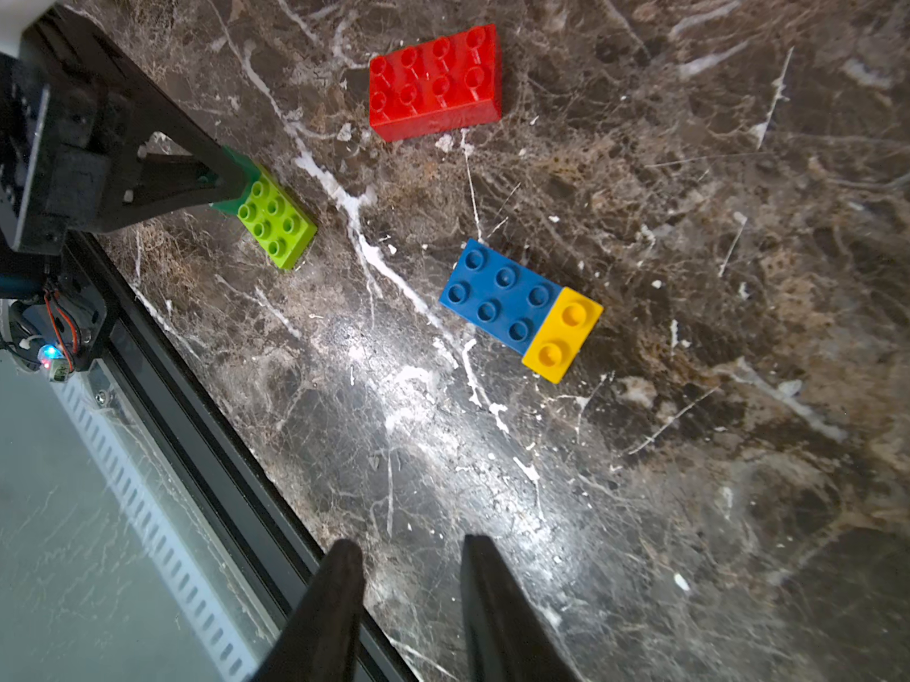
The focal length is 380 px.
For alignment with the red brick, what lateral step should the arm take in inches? The side-to-side move that centers the gripper on the red brick is 0.3 inches right.
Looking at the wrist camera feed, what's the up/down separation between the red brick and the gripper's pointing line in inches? Measured in the wrist cam image, the red brick's vertical distance from the end effector's aim line is 4.3 inches up.
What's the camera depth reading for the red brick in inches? From the viewpoint of this photo, the red brick is 7.0 inches away.
